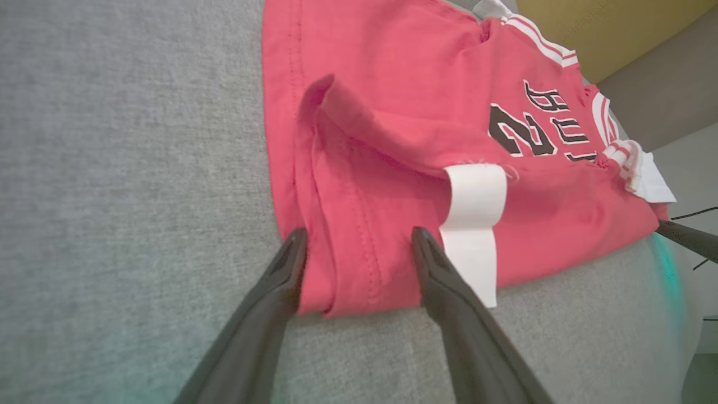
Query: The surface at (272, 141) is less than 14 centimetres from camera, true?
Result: yes
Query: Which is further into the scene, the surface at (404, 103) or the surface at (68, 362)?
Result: the surface at (404, 103)
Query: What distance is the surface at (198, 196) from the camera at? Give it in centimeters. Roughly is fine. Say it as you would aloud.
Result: nine centimetres
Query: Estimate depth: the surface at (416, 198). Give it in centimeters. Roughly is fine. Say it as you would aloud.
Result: twelve centimetres
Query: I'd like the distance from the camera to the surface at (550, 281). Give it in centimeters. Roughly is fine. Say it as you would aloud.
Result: sixteen centimetres
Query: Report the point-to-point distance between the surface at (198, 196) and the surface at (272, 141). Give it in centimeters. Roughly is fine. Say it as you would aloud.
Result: three centimetres
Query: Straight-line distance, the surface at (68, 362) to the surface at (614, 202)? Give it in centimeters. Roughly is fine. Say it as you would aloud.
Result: thirty centimetres
